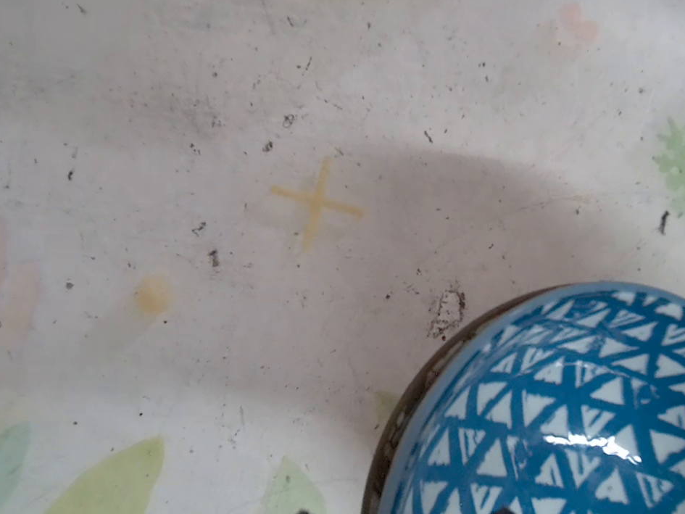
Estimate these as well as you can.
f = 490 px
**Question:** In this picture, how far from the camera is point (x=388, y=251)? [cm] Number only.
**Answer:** 17.5

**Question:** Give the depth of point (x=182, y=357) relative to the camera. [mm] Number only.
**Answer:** 176

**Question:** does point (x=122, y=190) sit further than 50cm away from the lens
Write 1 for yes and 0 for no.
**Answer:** 0

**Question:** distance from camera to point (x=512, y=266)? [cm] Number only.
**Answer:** 17.3

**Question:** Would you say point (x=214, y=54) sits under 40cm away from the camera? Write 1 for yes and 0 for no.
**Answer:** 1

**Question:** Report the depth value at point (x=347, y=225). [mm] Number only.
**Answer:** 177

